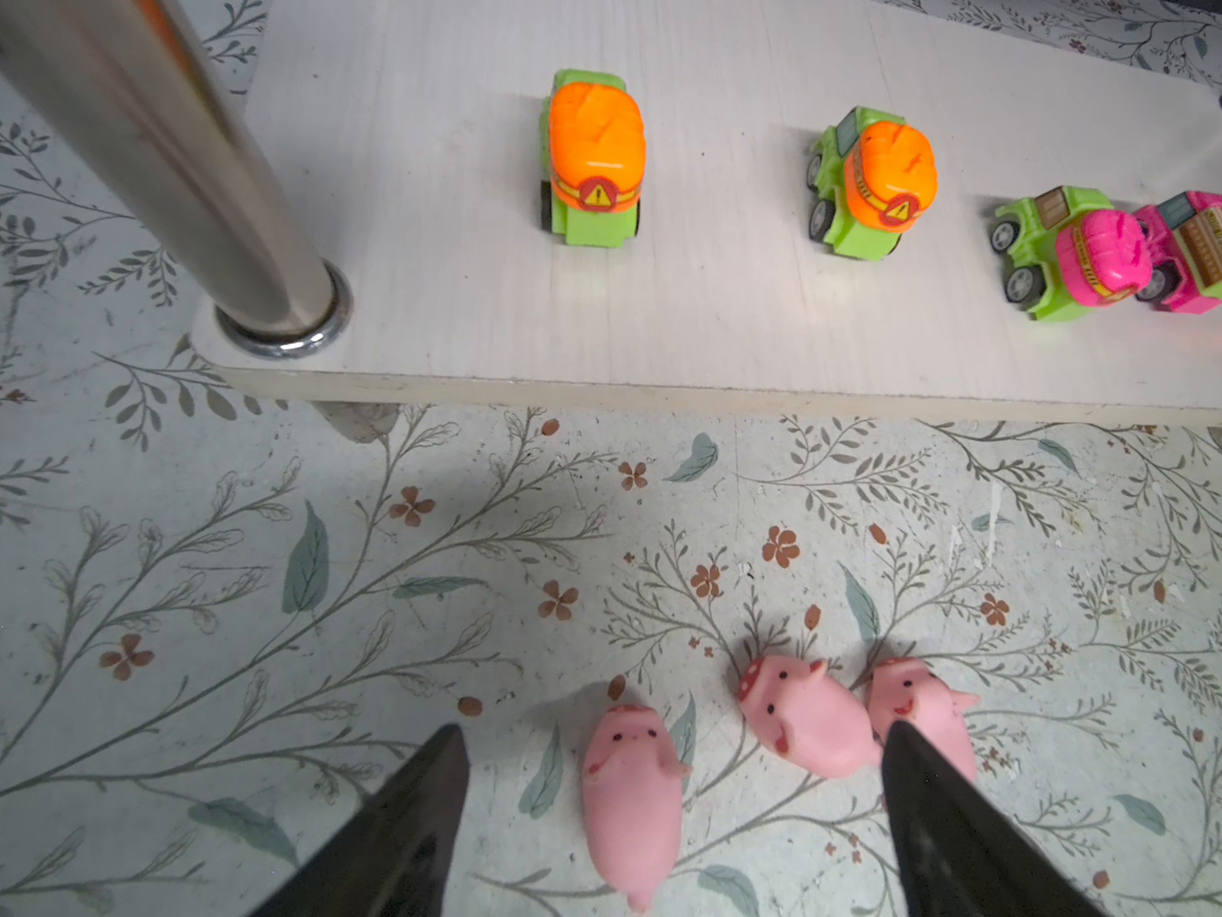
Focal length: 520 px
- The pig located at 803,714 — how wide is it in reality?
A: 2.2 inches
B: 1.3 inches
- B
